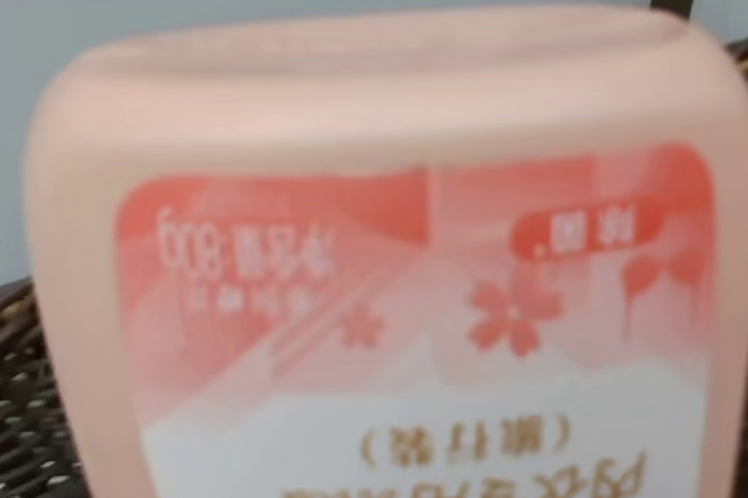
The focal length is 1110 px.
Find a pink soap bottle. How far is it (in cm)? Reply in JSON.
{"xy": [401, 384], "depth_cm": 7.4}
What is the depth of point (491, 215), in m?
0.069
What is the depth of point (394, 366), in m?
0.073
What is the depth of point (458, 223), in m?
0.069
